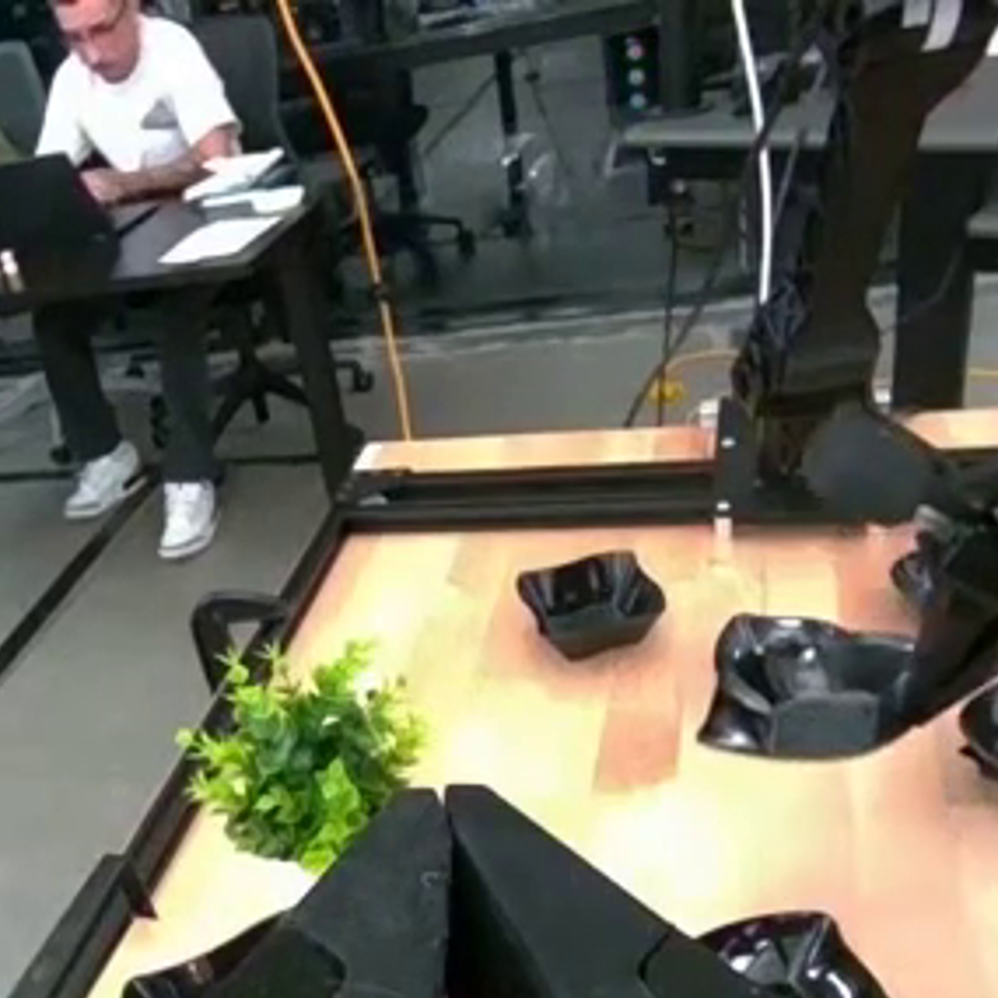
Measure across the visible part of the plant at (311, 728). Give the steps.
True size ≈ 9.7 cm
Edge pixels: (227, 818), (361, 675)
Apparent size = sqrt((361 - 227)^2 + (818 - 675)^2) = 196 px
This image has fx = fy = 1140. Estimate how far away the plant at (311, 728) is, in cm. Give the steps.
Distance = focal length * true size / apparent size = 1140 * 9.7 / 196 = 56.4 cm
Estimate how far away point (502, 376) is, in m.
3.117
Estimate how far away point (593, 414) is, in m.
2.779
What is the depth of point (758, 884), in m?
0.581
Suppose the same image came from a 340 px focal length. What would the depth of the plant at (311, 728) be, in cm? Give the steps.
Distance = focal length * true size / apparent size = 340 * 9.7 / 196 = 16.8 cm
